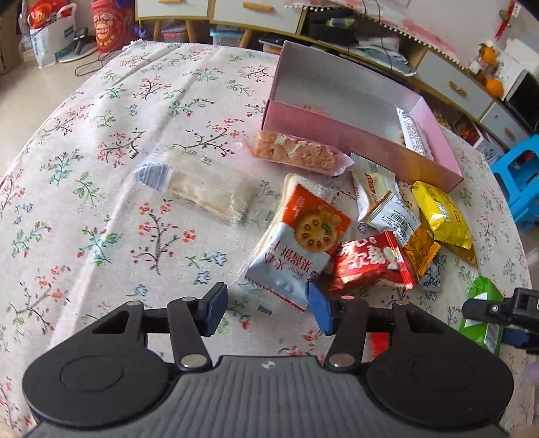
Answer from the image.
### Could you tell me the width of the biscuit packet near column 302, row 242?
A. 36 centimeters
B. 18 centimeters
C. 4 centimeters
D. 9 centimeters
C

### Report the point-to-point distance between the pink box near column 350, row 102 and the red packet near column 366, row 262.
A. 26 centimeters
B. 12 centimeters
C. 55 centimeters
D. 6 centimeters
A

### Give the depth of the biscuit packet near column 302, row 242 relative to the camera.
A. 16 centimeters
B. 35 centimeters
C. 24 centimeters
D. 53 centimeters
A

### Quick one: depth of the red packet near column 366, row 262?
A. 65 centimeters
B. 17 centimeters
C. 33 centimeters
B

### Measure how far the pink packet near column 272, row 146 and the biscuit packet near column 302, row 242 are from each other.
A. 12 centimeters
B. 9 centimeters
C. 6 centimeters
B

